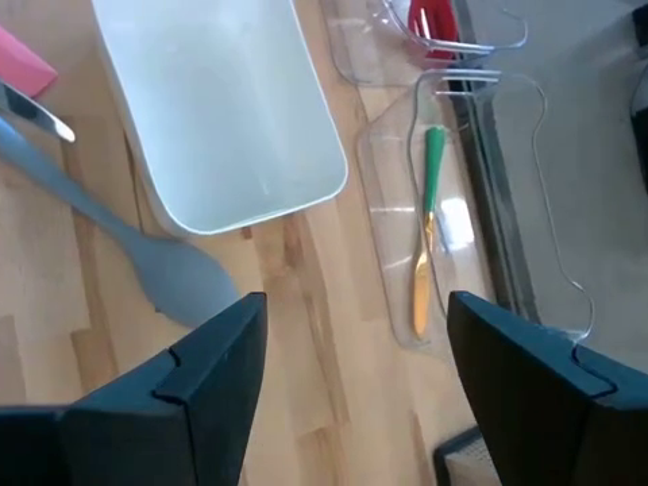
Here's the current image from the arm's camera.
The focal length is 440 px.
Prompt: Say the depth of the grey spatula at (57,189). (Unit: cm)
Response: about 30.8 cm

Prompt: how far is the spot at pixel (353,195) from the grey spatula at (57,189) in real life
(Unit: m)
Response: about 0.247 m

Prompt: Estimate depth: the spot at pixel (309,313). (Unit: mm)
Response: about 390 mm

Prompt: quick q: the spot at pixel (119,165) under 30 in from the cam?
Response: yes

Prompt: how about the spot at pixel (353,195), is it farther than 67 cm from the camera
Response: no

